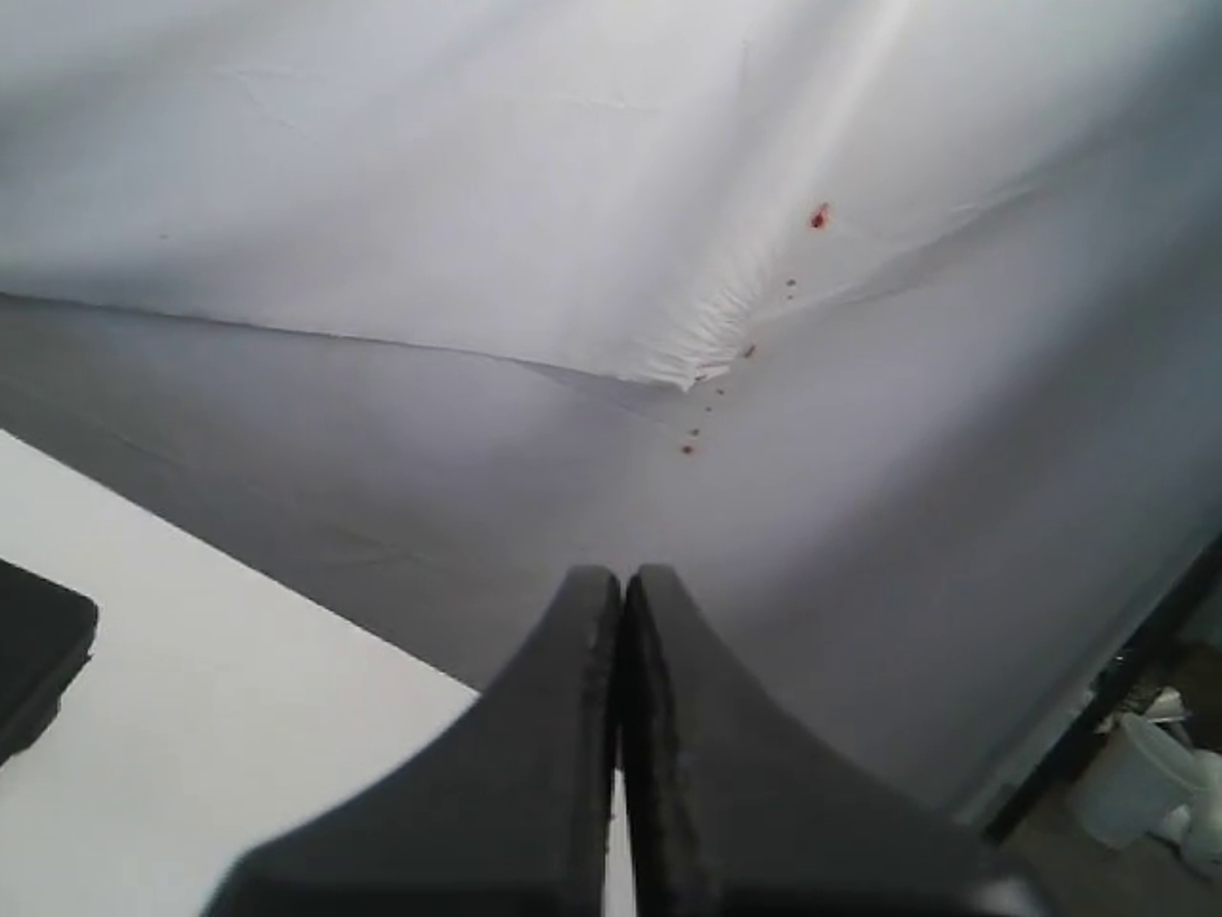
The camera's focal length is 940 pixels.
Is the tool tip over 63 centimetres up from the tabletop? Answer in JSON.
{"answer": false}

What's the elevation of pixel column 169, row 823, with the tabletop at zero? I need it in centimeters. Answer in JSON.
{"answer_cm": 0.0}

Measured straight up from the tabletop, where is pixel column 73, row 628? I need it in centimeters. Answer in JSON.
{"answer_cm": 6.0}

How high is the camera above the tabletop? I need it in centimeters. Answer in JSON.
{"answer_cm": 45.0}

